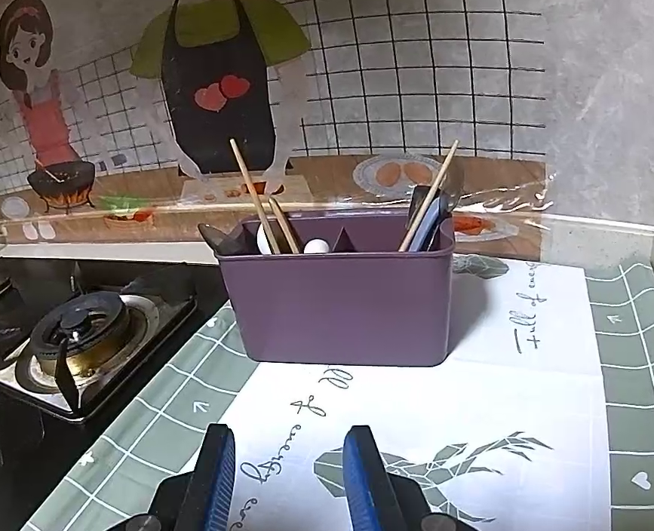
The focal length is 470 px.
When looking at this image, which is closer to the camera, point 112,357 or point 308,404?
point 308,404

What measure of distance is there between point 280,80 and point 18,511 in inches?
20.60

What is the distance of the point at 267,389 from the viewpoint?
14.86 inches

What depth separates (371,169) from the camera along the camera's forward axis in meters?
0.55

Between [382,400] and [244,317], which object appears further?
[244,317]

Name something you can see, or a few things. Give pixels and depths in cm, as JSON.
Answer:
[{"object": "stove", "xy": [93, 344], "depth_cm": 41.4}, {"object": "cloth", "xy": [516, 487], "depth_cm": 25.7}, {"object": "purple bin", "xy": [342, 299], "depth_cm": 35.9}]

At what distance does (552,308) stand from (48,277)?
721 mm

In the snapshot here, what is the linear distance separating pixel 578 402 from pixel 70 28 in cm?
81.2

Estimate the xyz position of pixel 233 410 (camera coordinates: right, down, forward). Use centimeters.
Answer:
(-7.6, 11.8, 35.9)

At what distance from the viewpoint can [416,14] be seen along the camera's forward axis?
435 mm

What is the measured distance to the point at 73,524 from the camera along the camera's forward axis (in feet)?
0.83

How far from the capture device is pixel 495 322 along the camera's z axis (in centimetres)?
41.6

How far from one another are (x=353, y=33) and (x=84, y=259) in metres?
0.56

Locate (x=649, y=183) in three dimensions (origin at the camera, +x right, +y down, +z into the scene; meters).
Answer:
(0.356, -0.101, 0.418)

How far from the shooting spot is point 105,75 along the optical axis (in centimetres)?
60.7

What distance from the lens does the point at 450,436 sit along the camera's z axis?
0.31 metres

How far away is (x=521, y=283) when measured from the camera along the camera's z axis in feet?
1.52

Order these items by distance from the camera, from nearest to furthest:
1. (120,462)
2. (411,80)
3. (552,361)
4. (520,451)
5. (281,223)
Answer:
(520,451) → (120,462) → (552,361) → (281,223) → (411,80)
